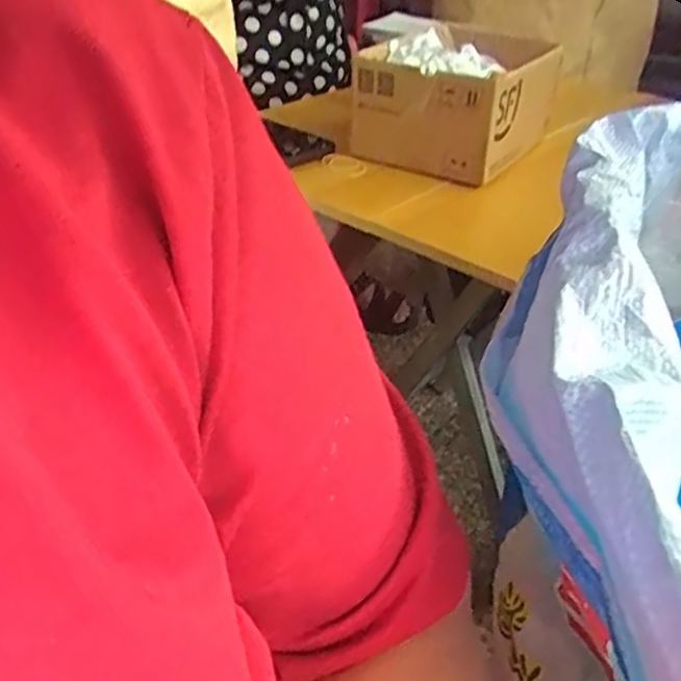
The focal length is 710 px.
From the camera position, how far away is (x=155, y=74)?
0.149 m

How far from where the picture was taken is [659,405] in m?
0.229

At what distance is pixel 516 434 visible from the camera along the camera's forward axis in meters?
0.276

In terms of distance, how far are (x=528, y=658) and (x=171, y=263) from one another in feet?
1.048

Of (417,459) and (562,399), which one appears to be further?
(417,459)

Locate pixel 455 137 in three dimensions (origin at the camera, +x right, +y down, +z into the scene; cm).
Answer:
(10.8, -18.9, 66.5)

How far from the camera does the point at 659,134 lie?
353mm

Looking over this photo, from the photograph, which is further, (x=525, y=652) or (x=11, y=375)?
(x=525, y=652)

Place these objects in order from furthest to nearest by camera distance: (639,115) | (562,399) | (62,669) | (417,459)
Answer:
(639,115)
(417,459)
(562,399)
(62,669)

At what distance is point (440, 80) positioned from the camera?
2.116ft

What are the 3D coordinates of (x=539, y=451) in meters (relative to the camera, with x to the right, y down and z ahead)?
(0.072, 0.040, 0.256)

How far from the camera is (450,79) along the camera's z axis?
637 millimetres

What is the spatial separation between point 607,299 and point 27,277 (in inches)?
8.02

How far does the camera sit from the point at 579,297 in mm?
260

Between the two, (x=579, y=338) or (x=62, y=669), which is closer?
(x=62, y=669)

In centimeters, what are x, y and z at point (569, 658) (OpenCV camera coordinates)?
(11.1, 15.4, 34.4)

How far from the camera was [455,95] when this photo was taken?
640 millimetres

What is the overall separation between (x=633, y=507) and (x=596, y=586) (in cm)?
5.6

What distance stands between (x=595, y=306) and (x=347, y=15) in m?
1.014

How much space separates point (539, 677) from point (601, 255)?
0.220 meters

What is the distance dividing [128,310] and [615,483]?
0.135m

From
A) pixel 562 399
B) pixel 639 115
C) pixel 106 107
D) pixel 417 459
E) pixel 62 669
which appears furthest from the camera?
pixel 639 115

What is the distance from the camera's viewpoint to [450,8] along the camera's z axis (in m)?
1.064
